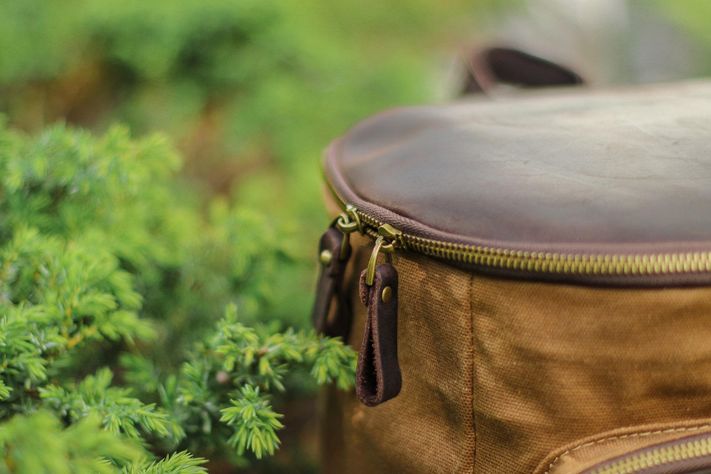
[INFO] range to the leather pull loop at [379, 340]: 8.4 in.
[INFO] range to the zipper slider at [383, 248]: 8.4 in.
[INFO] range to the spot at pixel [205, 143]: 19.3 in.
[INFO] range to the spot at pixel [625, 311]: 7.4 in.
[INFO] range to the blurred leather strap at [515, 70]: 15.8 in.
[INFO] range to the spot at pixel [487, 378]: 8.1 in.
